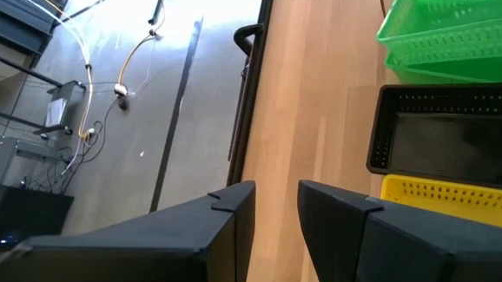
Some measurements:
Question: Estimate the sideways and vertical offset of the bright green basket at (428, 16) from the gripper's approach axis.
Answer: Right by 9.9 in and up by 3.9 in

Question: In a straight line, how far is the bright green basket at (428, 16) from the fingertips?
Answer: About 17.6 in

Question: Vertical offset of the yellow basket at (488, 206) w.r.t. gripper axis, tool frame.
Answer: Down by 4.1 in

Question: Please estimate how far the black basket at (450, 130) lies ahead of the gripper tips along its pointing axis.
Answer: About 9.5 in

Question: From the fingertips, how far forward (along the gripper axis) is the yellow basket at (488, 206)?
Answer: About 6.3 in

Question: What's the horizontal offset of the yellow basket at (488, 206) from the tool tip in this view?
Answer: Right by 9.5 in

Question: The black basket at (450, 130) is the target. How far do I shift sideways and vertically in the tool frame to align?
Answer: Right by 9.5 in and down by 1.7 in

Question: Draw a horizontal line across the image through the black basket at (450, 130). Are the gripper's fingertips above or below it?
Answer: Below

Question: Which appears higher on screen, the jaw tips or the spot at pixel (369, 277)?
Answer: The jaw tips

